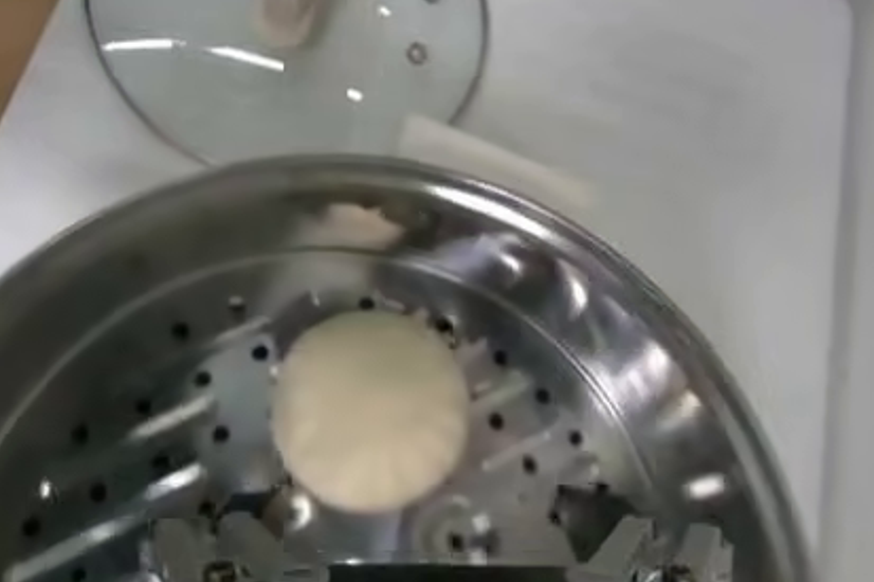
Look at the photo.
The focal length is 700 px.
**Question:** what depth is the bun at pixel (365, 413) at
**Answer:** 0.243 metres

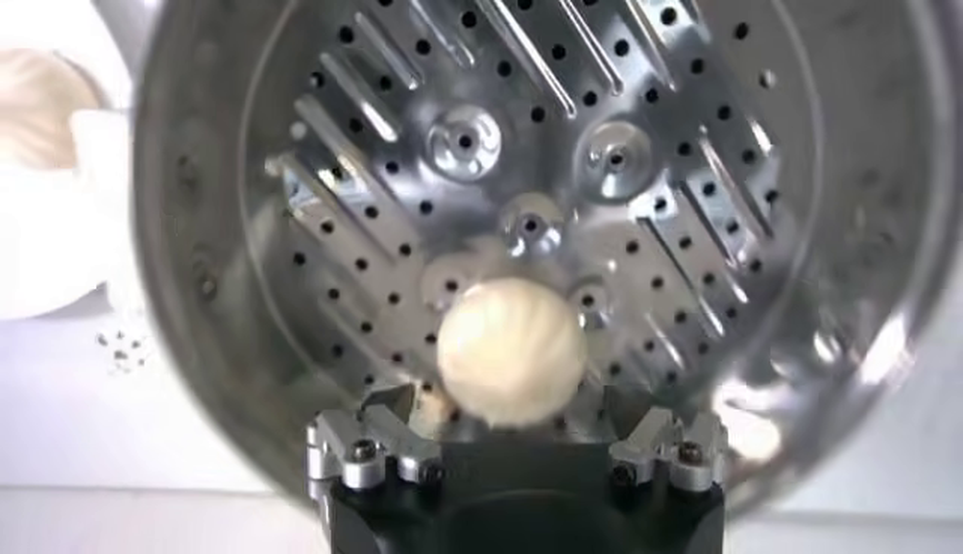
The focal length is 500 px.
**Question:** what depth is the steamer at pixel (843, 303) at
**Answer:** 0.220 metres

